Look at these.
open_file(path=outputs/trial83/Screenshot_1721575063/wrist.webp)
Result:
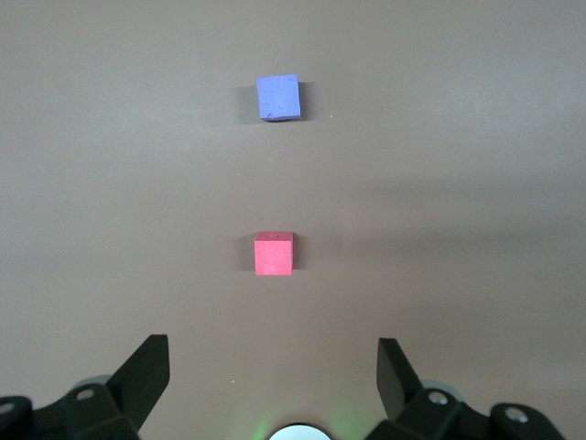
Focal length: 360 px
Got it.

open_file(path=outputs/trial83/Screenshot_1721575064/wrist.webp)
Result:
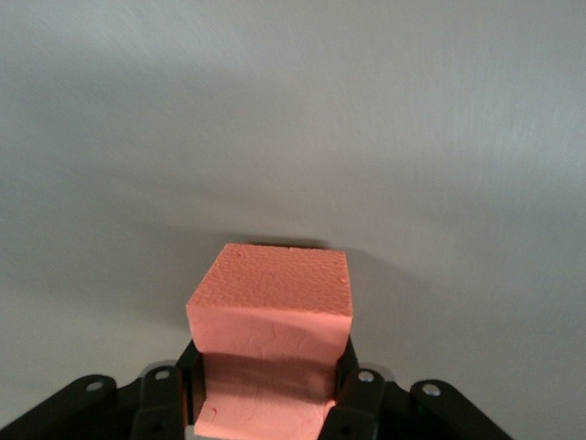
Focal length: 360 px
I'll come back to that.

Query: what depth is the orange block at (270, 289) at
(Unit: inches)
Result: 5.3 in
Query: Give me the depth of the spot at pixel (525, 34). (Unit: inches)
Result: 5.8 in
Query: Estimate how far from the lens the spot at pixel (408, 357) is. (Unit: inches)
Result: 7.9 in
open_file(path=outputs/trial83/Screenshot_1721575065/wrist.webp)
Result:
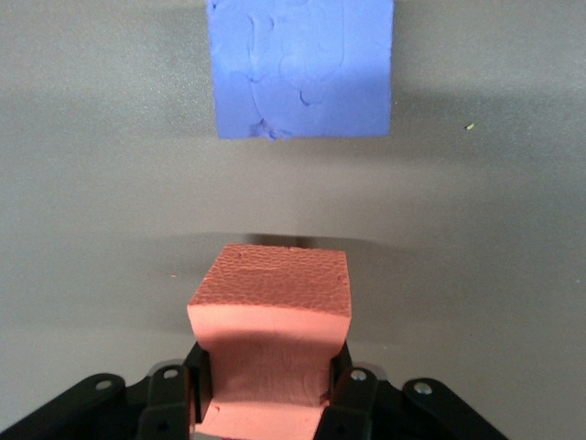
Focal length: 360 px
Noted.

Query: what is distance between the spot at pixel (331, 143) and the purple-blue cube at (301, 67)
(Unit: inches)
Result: 2.6 in
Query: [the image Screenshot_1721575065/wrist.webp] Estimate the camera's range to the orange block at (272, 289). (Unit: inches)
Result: 5.4 in
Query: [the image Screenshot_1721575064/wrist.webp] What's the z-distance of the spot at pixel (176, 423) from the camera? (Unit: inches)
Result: 3.4 in
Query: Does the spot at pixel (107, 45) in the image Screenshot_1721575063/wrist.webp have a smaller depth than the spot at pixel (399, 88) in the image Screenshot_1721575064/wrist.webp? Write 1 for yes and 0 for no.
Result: 0
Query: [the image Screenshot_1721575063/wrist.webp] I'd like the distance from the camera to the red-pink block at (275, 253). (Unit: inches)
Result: 22.6 in
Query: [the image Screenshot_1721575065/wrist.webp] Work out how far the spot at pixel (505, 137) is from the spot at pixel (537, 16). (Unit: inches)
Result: 2.1 in
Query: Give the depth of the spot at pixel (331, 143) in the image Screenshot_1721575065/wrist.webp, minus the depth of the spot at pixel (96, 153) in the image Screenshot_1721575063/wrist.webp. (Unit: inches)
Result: -16.7 in
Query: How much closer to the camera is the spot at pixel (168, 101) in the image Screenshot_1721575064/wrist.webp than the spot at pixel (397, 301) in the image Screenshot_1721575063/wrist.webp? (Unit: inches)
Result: 18.9 in
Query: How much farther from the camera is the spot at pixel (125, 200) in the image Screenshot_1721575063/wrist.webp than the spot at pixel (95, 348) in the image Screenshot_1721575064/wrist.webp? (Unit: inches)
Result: 15.9 in
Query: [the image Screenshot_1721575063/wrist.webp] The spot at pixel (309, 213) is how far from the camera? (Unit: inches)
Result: 24.3 in
